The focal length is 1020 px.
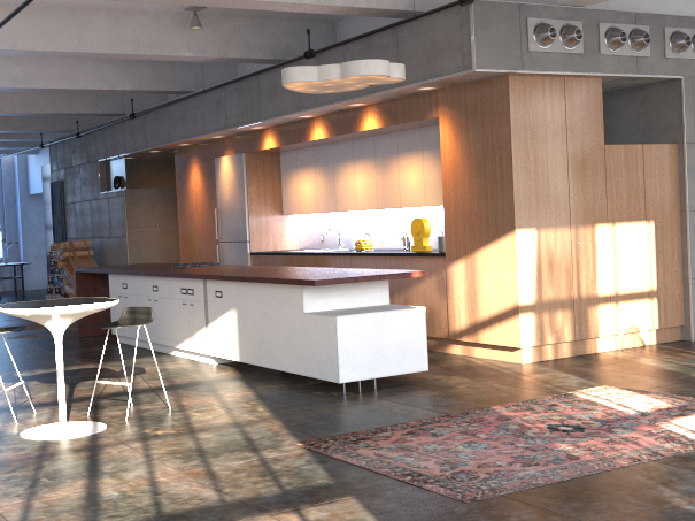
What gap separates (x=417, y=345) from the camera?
8.75m

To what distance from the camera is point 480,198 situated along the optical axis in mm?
9938

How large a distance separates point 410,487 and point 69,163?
15577 millimetres

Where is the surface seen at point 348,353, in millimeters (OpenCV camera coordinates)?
(8, 765, 8379)

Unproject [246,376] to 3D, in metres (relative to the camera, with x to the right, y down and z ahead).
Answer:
(-0.96, 1.10, 9.65)

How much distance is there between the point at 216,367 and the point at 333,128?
344cm

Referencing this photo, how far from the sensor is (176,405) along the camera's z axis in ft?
27.1

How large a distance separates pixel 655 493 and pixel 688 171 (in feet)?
20.3

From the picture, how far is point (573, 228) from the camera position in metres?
9.94

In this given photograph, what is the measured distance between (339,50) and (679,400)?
17.9ft

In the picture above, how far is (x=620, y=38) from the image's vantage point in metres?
10.0

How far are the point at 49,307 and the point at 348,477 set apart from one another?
2.55m

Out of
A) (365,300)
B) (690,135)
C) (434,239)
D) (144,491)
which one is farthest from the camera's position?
(434,239)

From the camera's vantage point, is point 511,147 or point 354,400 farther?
point 511,147

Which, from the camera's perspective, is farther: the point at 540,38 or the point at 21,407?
the point at 540,38

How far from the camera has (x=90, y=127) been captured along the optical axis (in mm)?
18391

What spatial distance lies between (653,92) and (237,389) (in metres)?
5.48

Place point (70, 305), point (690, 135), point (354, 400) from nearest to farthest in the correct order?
point (70, 305)
point (354, 400)
point (690, 135)

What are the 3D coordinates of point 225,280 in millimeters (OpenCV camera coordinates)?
(-1177, 189, 9780)

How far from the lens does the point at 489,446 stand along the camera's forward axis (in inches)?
248

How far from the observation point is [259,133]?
13818 millimetres

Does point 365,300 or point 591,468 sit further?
point 365,300

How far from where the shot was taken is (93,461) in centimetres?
637
